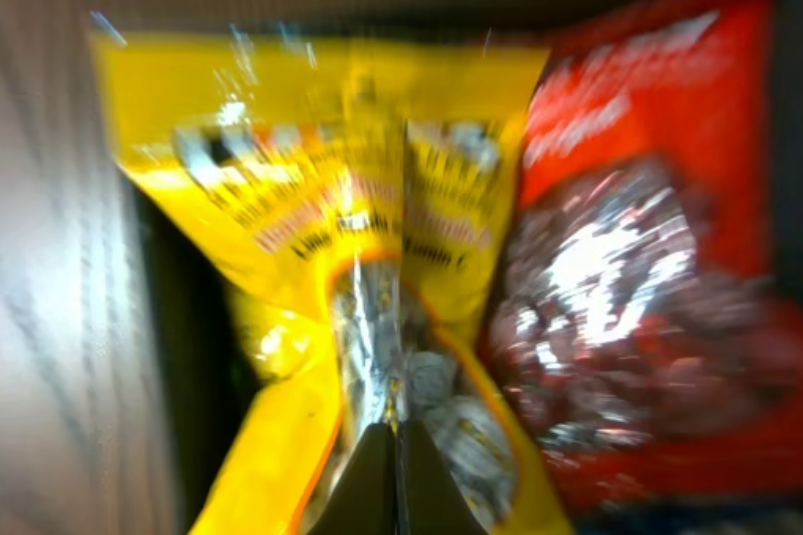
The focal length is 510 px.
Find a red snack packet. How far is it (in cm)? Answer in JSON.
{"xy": [687, 394], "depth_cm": 13.3}
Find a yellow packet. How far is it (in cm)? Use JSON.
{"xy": [295, 206], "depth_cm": 13.7}
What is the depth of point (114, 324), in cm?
19.9
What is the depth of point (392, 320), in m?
0.127
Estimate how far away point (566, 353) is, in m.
0.144
